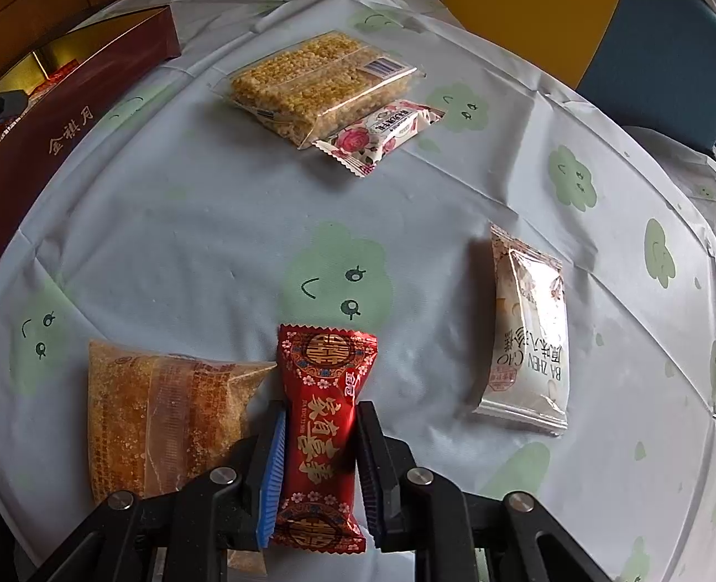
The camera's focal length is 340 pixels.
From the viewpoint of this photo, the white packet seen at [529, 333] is 0.13 m away.
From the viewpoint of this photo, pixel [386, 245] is 0.15 m away.
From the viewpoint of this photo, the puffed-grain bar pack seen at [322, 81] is 0.17 m away.
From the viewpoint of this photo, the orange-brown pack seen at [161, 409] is 0.09 m away.
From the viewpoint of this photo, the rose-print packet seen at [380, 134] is 0.16 m away.
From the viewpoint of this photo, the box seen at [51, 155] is 0.14 m away.
